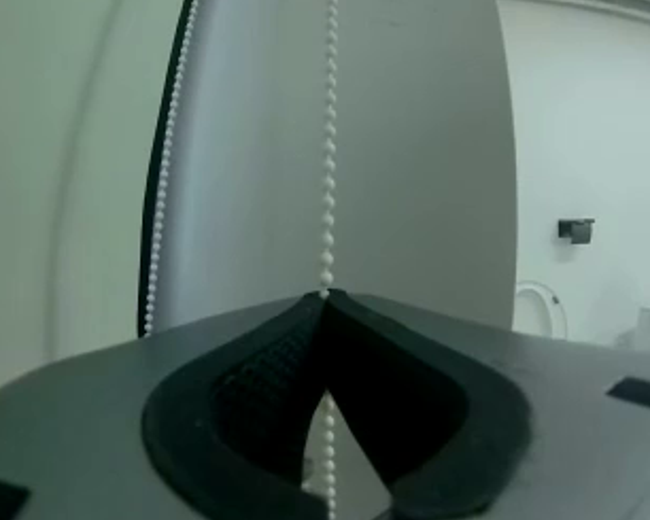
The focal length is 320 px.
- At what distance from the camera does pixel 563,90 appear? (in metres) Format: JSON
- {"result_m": 1.446}
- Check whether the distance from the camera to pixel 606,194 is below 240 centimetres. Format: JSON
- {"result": true}
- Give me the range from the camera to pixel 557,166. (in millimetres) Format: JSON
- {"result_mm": 1521}
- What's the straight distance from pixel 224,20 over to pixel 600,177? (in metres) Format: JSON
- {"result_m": 2.124}
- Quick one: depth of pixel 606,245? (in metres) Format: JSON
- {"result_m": 1.541}
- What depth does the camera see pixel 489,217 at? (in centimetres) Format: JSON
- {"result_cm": 17.3}
